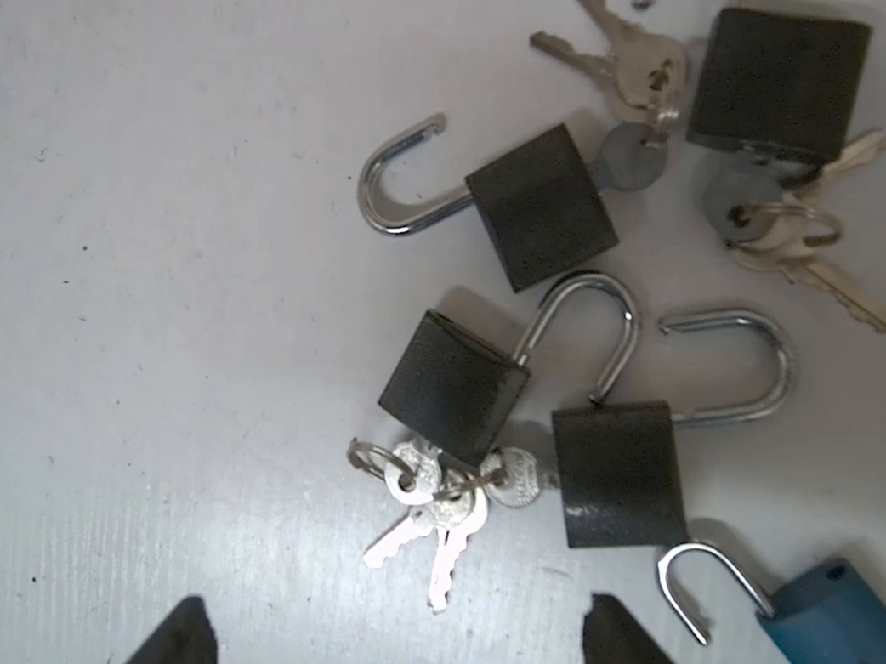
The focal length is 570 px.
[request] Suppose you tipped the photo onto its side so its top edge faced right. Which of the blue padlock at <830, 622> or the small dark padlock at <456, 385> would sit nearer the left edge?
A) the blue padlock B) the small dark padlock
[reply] A
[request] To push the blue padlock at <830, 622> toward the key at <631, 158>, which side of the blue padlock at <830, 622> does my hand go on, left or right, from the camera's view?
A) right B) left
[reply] A
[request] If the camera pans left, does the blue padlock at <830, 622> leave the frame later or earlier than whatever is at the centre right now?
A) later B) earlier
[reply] B
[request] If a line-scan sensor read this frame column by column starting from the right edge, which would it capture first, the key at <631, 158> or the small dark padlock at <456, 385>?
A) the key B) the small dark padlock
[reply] A
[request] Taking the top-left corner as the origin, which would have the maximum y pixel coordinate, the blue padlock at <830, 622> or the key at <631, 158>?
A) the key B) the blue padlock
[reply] B
